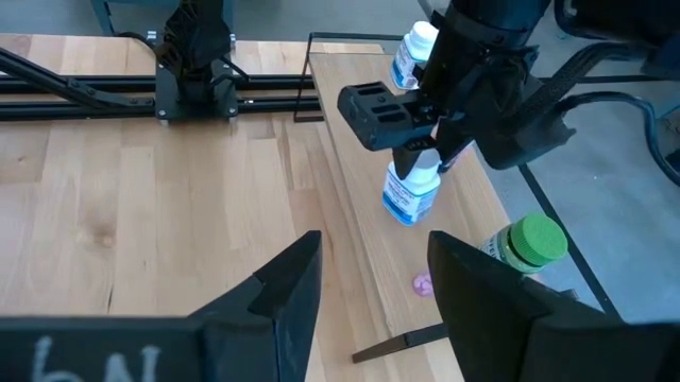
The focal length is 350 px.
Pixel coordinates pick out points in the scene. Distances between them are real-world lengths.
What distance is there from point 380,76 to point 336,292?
0.32 m

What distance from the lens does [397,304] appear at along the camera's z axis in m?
0.34

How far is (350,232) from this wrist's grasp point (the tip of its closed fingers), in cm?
42.4

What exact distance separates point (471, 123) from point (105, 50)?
2.180 ft

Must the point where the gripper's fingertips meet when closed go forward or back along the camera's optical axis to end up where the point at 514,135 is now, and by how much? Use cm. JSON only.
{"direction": "forward", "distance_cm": 10.2}

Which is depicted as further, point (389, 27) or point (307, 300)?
point (389, 27)

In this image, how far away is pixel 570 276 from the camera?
4.943 ft

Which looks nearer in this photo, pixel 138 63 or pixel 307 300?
pixel 307 300

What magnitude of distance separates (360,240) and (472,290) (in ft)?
0.97

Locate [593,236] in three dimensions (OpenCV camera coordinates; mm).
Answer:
(1231, 233, 1643)

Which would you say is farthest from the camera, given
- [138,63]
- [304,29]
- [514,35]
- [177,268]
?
[304,29]

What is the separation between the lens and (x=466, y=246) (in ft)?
0.29

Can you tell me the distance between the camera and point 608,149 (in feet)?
6.65

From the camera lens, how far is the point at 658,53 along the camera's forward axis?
0.17 meters

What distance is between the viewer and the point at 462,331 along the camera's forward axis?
81mm

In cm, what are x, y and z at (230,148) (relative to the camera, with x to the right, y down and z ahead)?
(-18.1, -6.6, 56.3)

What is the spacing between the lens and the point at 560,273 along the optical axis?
1.50 meters

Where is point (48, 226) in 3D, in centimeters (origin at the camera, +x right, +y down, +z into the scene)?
(-38.0, 5.0, 44.0)

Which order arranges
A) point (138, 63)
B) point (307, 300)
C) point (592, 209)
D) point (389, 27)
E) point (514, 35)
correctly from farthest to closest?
point (389, 27) → point (592, 209) → point (138, 63) → point (514, 35) → point (307, 300)

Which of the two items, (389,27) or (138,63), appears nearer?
(138,63)

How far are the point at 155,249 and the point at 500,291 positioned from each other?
48.2 centimetres

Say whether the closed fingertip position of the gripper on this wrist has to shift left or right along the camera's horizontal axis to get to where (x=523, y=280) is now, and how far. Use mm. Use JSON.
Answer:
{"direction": "right", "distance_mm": 27}

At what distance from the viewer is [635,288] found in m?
1.53

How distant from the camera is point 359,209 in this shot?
38.4 centimetres

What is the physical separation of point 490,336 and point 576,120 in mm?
2547

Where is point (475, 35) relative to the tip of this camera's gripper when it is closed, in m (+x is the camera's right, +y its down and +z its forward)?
(0.073, -0.113, 0.101)

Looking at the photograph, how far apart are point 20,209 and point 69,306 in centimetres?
15.5
